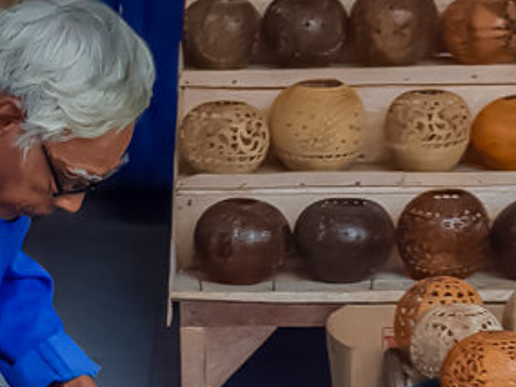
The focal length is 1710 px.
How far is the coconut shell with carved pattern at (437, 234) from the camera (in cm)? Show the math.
Opposite edges: (395, 234), (489, 234)
Physical size ~ 25.4 cm
Size in pixels = 489 - 395 = 94 px
Distance = focal length * physical size / size in pixels = 1710 * 25.4 / 94 = 462.1 cm
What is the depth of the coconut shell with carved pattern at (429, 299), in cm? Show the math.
Opposite edges: (392, 346), (477, 291)
Physical size ~ 24.1 cm
Size in pixels = sqrt((477 - 392)**2 + (346 - 291)**2) = 101 px
Distance = focal length * physical size / size in pixels = 1710 * 24.1 / 101 = 408.0 cm
